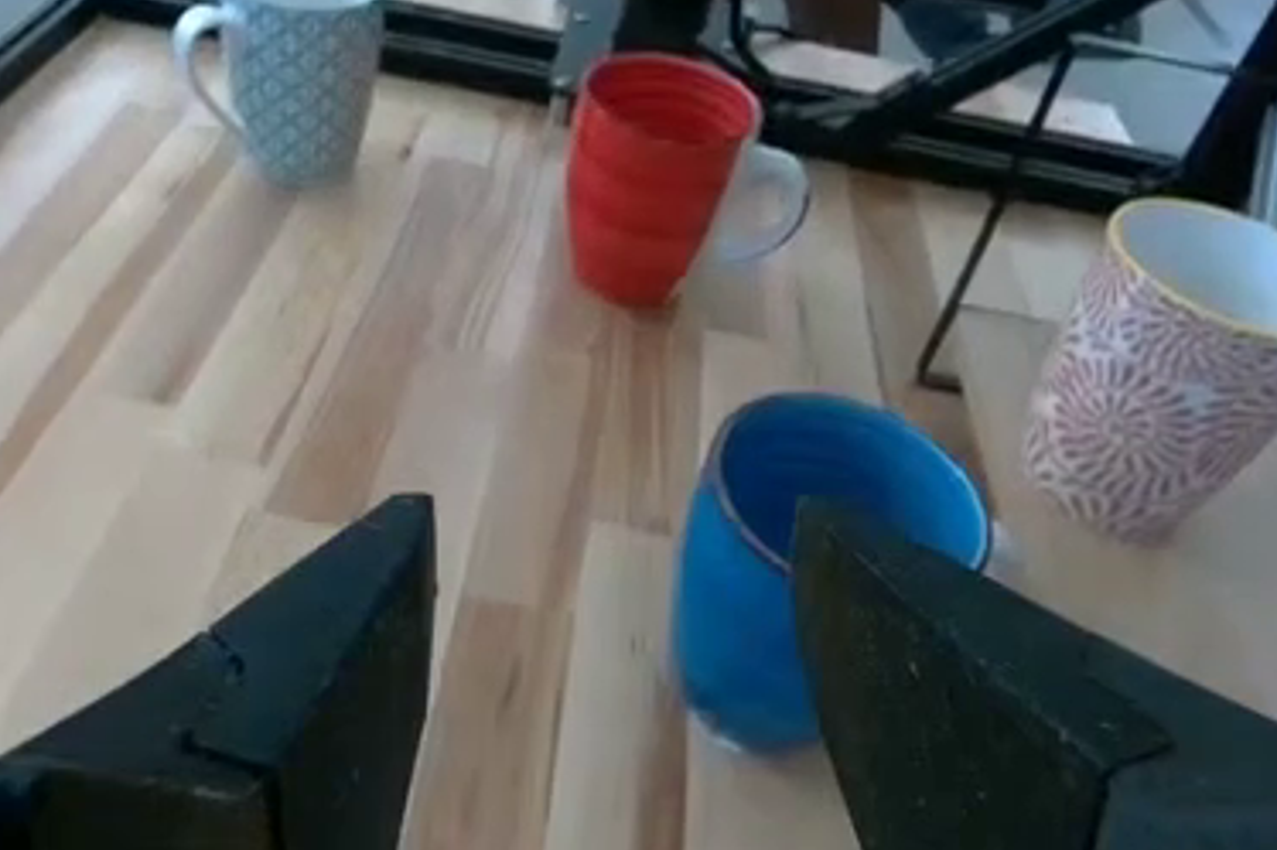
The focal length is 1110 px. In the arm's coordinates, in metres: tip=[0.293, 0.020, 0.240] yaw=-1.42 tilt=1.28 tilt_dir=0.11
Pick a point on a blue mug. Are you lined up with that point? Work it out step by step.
Blue mug: pixel (807, 445)
Going straight down, the gripper lands: below the image
Error right in the image ≈ 0.104 m
Error up in the image ≈ 0.204 m
Image right, in the arm's axes = (cos(yaw), sin(yaw)) = (cos(-1.42), sin(-1.42)) = (0.150, -0.989)
Image up, in the arm's axes = (-sin(yaw), cos(yaw)) = (0.989, 0.150)
Move = error right × image right + error up × image up = 0.104 × (0.150, -0.989) + 0.204 × (0.989, 0.150) = (0.217, -0.072) m
Goal = tip + move = (0.293, 0.020) + (0.217, -0.072) = (0.510, -0.052) m
Length of the move = √(0.217² + (-0.072)²) = 0.229 m
Lined up (within 0.02 m)? 0.229 ≥ 0.02, so no
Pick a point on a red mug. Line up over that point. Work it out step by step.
Red mug: pixel (664, 151)
Going straight down, the gripper lands: below the image
Error right in the image ≈ 0.066 m
Error up in the image ≈ 0.371 m
Image right, in the arm's axes = (cos(yaw), sin(yaw)) = (cos(-1.42), sin(-1.42)) = (0.150, -0.989)
Image up, in the arm's axes = (-sin(yaw), cos(yaw)) = (0.989, 0.150)
Move = error right × image right + error up × image up = 0.066 × (0.150, -0.989) + 0.371 × (0.989, 0.150) = (0.377, -0.010) m
Goal = tip + move = (0.293, 0.020) + (0.377, -0.010) = (0.670, 0.010) m
Length of the move = √(0.377² + (-0.010)²) = 0.377 m
Lined up before the move (within 0.02 m)? 0.377 ≥ 0.02, so no
